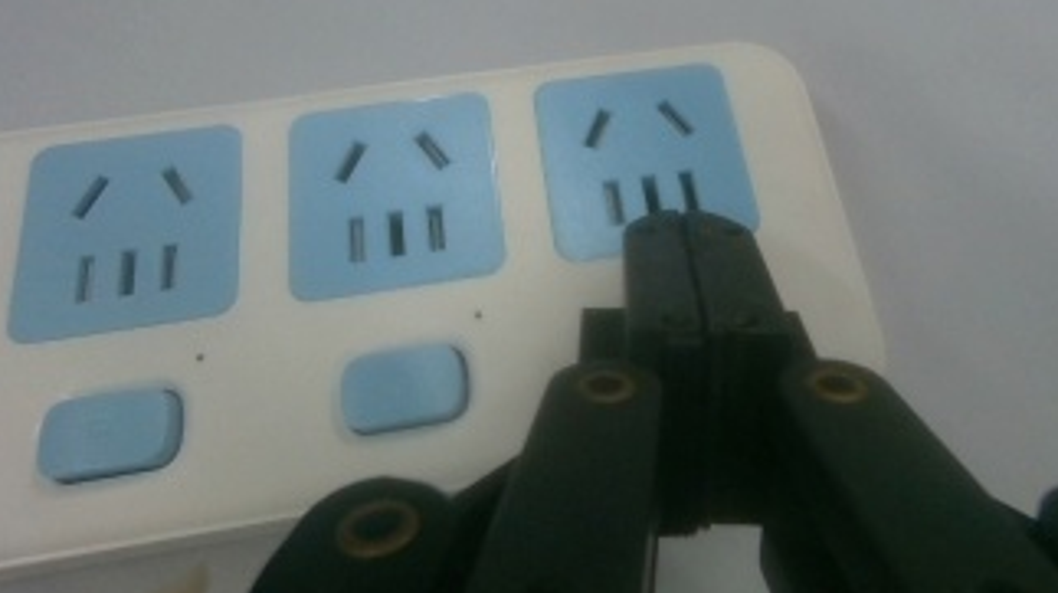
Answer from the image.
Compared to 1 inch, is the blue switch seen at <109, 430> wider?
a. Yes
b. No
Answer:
b
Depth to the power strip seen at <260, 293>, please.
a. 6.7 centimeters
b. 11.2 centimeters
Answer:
b
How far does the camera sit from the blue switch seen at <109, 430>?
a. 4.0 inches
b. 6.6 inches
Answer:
a
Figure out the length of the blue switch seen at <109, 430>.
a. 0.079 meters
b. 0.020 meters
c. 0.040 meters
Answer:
b
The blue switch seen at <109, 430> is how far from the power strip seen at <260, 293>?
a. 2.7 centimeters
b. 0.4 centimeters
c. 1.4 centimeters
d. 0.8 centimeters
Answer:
a
